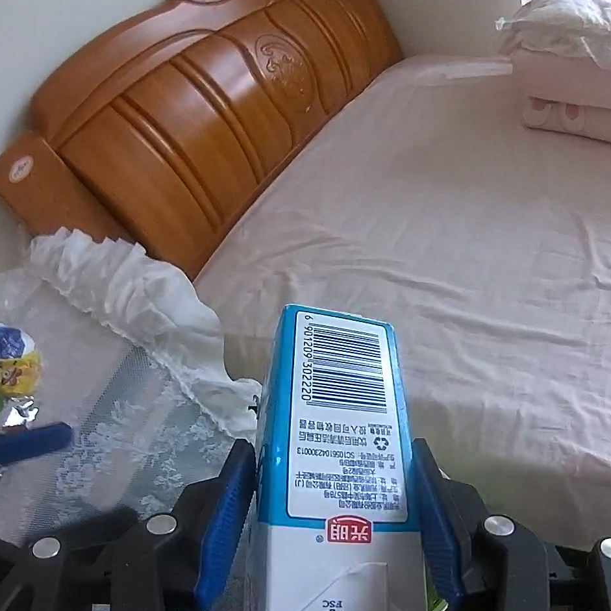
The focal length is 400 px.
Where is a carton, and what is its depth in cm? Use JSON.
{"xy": [335, 559], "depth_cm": 9.0}
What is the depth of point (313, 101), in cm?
101.9
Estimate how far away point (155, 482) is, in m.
0.376
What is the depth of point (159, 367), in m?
0.365
